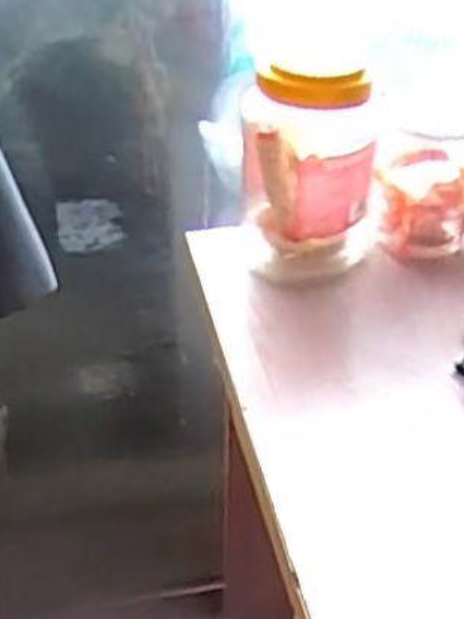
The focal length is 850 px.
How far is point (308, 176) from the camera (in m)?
0.597
